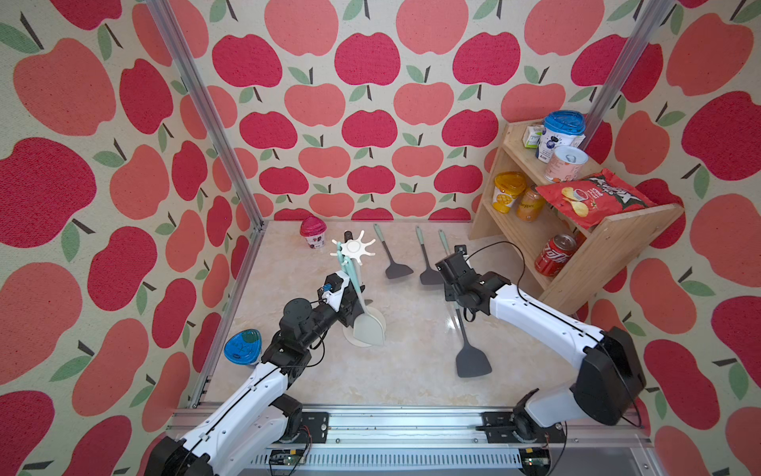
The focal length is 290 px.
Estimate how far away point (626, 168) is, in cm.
80.9
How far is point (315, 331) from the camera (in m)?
0.647
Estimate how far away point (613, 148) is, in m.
0.853
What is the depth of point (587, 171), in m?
0.755
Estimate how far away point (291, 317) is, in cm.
57.8
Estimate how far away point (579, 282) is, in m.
0.760
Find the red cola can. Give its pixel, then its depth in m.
(553, 257), 0.739 m
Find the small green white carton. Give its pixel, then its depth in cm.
(533, 133), 79.7 cm
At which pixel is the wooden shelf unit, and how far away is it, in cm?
(562, 261), 73.6 cm
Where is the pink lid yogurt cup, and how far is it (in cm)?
(312, 229), 107.2 cm
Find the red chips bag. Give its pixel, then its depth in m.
(585, 203), 0.634 m
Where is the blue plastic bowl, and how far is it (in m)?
(243, 347), 0.792 m
